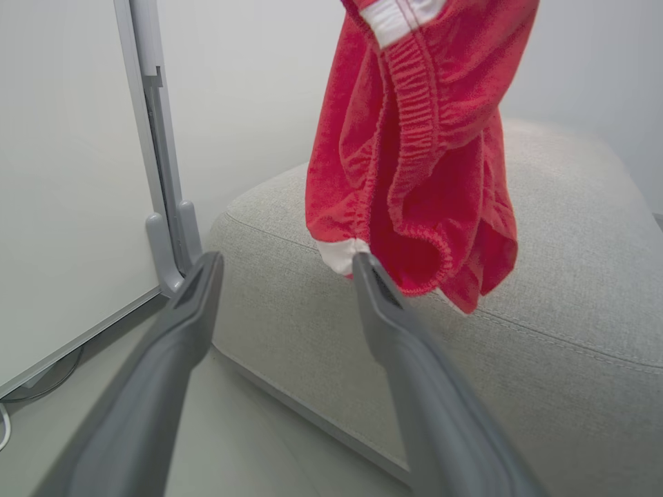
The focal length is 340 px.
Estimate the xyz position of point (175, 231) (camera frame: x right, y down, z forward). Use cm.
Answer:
(-34.0, -3.7, 70.6)

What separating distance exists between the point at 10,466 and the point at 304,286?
1.721 feet

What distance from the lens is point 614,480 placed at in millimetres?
271

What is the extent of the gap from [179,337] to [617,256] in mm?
413

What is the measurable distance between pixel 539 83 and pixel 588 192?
79.1cm

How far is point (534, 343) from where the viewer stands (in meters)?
0.283

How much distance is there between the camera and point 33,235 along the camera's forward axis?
446 millimetres

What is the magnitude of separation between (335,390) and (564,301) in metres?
0.245

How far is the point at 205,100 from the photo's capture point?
2.140 feet

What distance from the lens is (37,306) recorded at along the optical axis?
1.570 ft

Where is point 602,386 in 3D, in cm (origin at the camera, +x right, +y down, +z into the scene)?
(20.1, 10.3, 26.4)

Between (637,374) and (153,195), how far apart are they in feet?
2.282

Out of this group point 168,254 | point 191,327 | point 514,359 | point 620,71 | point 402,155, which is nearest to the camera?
point 191,327

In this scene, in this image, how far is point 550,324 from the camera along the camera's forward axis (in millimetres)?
286

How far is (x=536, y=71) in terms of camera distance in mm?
1057

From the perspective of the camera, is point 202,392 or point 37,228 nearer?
point 37,228

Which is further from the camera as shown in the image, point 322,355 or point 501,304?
point 322,355

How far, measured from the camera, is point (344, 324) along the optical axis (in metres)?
0.350

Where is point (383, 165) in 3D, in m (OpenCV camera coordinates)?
(0.023, -0.037, 0.150)

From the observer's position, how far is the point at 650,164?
3.245ft

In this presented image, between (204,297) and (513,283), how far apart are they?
297 mm

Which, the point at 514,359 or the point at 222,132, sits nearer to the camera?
the point at 514,359

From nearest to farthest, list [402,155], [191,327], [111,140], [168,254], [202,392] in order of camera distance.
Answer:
[191,327]
[402,155]
[111,140]
[202,392]
[168,254]
